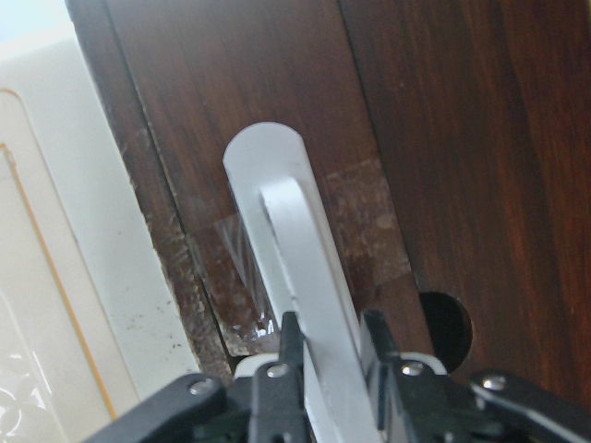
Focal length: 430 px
camera to the point at column 416, row 363 distance pls
Answer:
11 cm
Find the distance between the point at column 351, row 390 and the camera.
Answer:
14 cm
Could you tell me how far apart the point at column 317, row 411 and the point at column 351, row 390 really are?
Answer:
2 cm
How far into the scene is the point at column 484, row 183, counting from the camera?
Answer:
17 cm
Distance, the point at column 494, row 285 to the point at column 370, row 78?
Answer:
10 cm
how far away is the point at column 317, row 411 from the camera in this shot
Answer:
16 cm
What's the camera's distance to the point at column 105, row 421?
Answer:
17 cm
